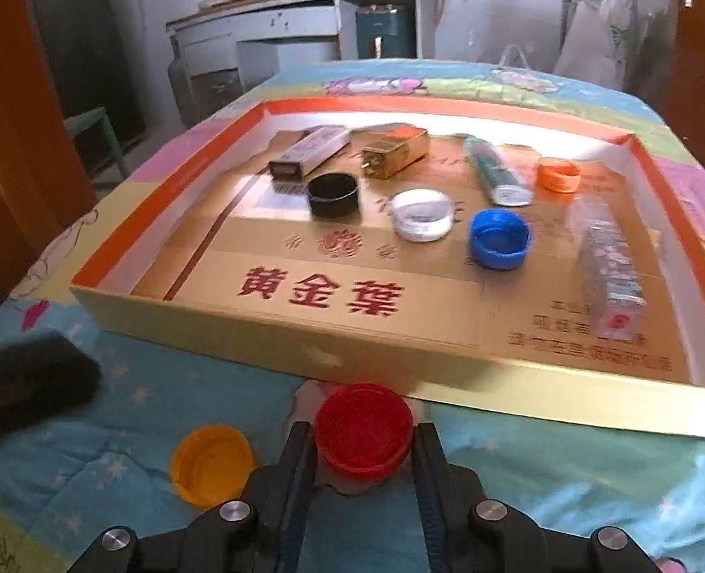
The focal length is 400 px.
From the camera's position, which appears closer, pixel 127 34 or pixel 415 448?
pixel 415 448

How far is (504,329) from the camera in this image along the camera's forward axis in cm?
15.5

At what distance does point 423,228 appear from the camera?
186 millimetres

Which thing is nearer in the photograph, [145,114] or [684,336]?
[684,336]

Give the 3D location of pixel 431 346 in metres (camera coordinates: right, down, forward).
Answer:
(0.023, 0.017, 0.116)

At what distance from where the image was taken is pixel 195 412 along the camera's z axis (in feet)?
0.47

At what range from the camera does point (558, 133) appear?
0.839 feet

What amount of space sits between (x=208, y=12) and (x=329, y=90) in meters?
1.58

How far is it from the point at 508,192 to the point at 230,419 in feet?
0.58

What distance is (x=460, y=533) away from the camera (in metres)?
0.07

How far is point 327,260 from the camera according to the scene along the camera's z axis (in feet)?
0.64

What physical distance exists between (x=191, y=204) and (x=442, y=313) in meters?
0.18

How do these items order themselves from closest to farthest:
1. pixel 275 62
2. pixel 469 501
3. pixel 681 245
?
pixel 469 501 < pixel 681 245 < pixel 275 62

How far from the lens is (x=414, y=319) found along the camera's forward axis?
164 mm

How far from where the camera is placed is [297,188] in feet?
0.79

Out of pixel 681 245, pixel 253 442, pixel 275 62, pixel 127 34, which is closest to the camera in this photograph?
pixel 253 442

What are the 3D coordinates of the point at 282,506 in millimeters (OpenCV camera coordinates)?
(-16, 47, 77)

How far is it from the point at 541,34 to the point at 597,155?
71.26 inches

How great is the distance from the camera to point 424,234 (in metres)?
0.19

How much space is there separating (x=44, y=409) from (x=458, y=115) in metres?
0.30

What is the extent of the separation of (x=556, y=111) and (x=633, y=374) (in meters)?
0.33

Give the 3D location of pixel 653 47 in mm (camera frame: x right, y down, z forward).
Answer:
(1074, -925, 967)

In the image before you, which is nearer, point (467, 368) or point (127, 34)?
point (467, 368)
